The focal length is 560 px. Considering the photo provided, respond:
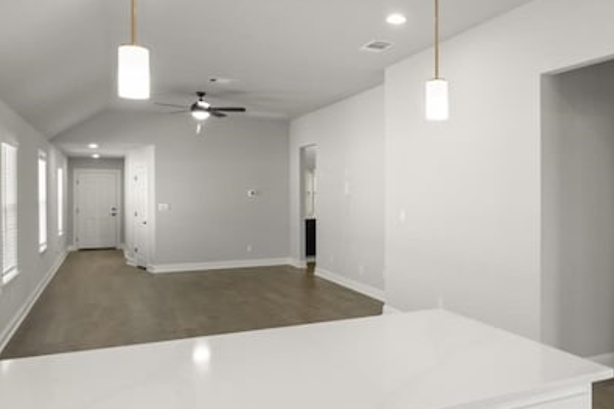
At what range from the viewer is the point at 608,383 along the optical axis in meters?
3.93

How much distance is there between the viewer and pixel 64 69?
5.37 m

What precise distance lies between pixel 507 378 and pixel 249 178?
896 cm

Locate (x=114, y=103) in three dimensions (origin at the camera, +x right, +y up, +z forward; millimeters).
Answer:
(-2957, 1583, 9010)

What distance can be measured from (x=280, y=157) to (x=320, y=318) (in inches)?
190

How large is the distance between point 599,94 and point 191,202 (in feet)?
24.6

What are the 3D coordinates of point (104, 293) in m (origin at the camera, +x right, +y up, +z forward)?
(-2.79, -1.23, 8.30)

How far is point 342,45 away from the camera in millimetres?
5264

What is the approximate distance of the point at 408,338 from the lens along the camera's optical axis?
6.94 feet

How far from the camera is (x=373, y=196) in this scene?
7.45 metres

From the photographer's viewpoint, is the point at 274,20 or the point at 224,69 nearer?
the point at 274,20

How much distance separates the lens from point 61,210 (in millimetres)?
12345

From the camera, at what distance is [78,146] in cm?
1122

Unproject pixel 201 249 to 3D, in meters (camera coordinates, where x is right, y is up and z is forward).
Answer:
(-1.84, -0.78, 10.26)

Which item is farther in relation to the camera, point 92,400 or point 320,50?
point 320,50

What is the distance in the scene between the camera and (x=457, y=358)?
6.16ft

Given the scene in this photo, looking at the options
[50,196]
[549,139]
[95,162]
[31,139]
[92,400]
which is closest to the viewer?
[92,400]

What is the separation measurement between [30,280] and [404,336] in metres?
6.56

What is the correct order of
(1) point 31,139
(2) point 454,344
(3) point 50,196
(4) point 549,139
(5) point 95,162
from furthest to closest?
(5) point 95,162 → (3) point 50,196 → (1) point 31,139 → (4) point 549,139 → (2) point 454,344

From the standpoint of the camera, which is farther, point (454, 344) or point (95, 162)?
point (95, 162)

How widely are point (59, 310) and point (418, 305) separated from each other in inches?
173

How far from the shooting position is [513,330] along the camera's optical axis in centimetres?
421

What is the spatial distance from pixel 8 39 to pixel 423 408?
3.60m
